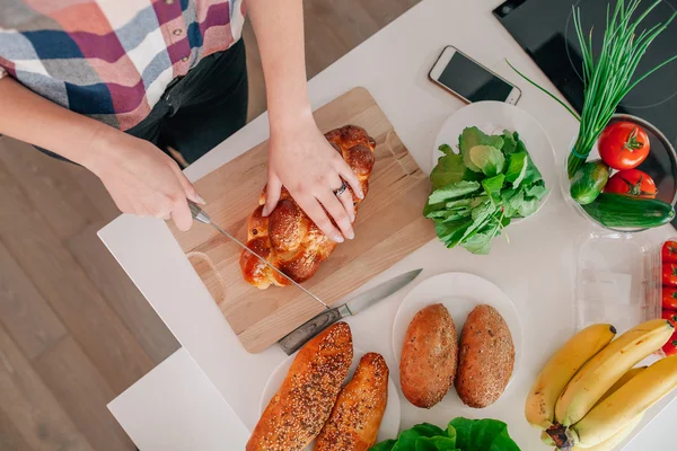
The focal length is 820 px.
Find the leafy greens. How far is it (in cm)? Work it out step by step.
Position in the image: (482, 188)
Edges: (440, 239), (521, 141)
Span in the image = sqrt((521 - 440)^2 + (239 - 141)^2) = 127 px
Actual span ≈ 18.0 cm
Depth = focal length * actual span / span in the image = 820 * 18.0 / 127 = 116.2 cm
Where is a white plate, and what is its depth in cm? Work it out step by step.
Position in the image: (358, 353)
Edges: (270, 378), (398, 412)
Span in the image = sqrt((398 - 270)^2 + (412 - 378)^2) = 132 px
Actual span ≈ 20.0 cm
Depth = focal length * actual span / span in the image = 820 * 20.0 / 132 = 124.2 cm
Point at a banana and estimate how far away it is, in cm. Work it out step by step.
Position in the image: (609, 369)
Edges: (555, 417), (664, 319)
Span in the image = sqrt((664 - 555)^2 + (417 - 319)^2) = 147 px
Actual span ≈ 20.6 cm
Depth = focal length * actual span / span in the image = 820 * 20.6 / 147 = 114.9 cm
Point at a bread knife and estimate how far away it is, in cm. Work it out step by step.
Position in the image: (344, 311)
Edges: (280, 346), (422, 270)
Span in the image = sqrt((422 - 280)^2 + (346 - 270)^2) = 161 px
Actual span ≈ 25.0 cm
Depth = focal length * actual span / span in the image = 820 * 25.0 / 161 = 127.3 cm
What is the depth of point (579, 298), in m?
1.275
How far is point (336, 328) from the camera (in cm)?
123.1
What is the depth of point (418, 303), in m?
1.268
